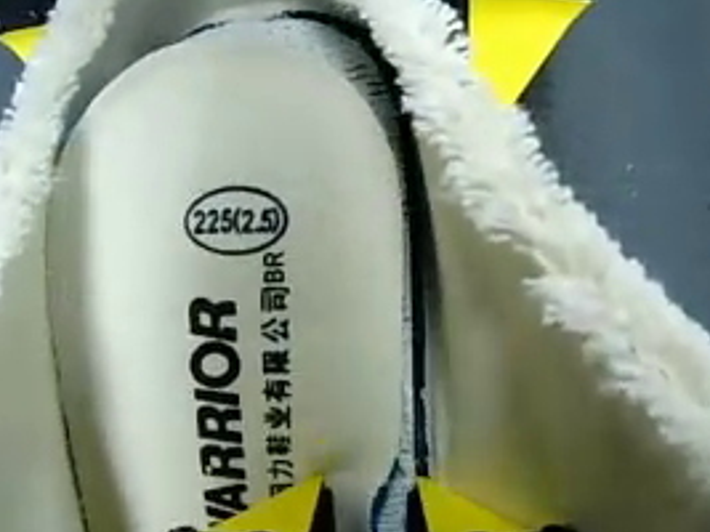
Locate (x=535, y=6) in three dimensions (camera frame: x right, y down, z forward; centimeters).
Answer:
(2.8, -4.2, 8.0)

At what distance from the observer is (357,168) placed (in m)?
0.095

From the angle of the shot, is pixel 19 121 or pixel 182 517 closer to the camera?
pixel 19 121

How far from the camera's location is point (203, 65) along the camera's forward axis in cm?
9.2

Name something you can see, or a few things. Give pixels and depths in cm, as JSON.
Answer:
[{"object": "black-lettered insole", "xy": [222, 299], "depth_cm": 9.4}]

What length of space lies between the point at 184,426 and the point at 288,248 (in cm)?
3.6

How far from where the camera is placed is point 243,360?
0.094 m

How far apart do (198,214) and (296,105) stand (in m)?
0.025

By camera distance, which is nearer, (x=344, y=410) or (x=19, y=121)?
(x=19, y=121)

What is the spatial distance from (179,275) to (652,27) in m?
0.116

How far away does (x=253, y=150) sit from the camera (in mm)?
93

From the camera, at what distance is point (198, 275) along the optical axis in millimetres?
93

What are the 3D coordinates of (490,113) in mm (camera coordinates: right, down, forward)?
(19, -21, 75)

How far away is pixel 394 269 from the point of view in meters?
0.096

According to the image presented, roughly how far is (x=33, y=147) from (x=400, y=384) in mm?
71

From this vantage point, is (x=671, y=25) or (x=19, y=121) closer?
(x=19, y=121)

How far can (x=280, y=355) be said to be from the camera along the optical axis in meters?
0.095

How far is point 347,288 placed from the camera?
0.313 ft
